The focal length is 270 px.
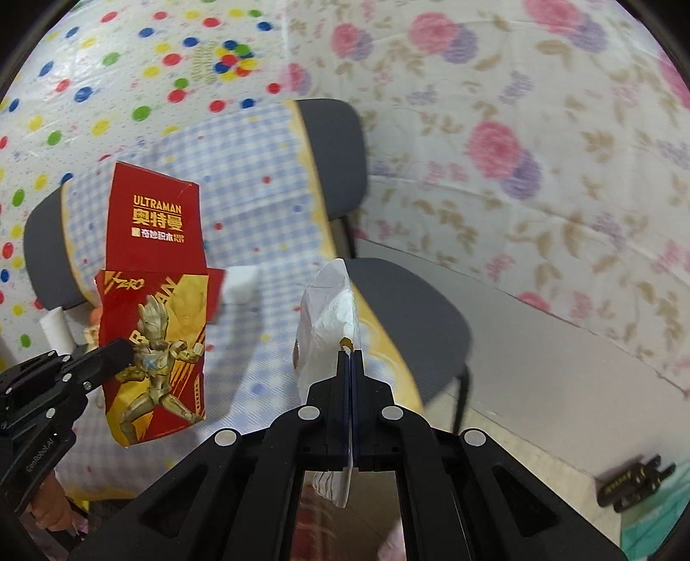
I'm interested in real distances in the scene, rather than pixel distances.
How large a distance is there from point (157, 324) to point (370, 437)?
143 mm

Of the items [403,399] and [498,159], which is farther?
[498,159]

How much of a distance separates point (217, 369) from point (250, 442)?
26.9 cm

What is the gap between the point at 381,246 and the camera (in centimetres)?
70.4

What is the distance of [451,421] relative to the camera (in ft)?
2.186

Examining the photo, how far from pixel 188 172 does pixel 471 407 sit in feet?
3.046

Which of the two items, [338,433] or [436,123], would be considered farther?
[436,123]

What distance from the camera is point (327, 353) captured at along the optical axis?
14.3 centimetres

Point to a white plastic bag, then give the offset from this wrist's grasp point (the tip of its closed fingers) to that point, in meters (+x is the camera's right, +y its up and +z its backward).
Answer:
(327, 319), offset (-0.012, 0.023, -0.014)

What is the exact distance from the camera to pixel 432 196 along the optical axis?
20.38 inches

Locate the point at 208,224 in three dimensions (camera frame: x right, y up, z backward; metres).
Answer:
(-0.270, 0.135, -0.452)

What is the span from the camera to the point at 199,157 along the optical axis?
0.405 metres

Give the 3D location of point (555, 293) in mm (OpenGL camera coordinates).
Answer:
(388, 1, -387)

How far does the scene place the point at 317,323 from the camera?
147 mm

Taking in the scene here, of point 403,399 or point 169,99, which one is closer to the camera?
point 403,399

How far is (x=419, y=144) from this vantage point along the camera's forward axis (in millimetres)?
479

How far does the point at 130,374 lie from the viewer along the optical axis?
115mm

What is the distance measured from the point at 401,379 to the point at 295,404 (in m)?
0.116
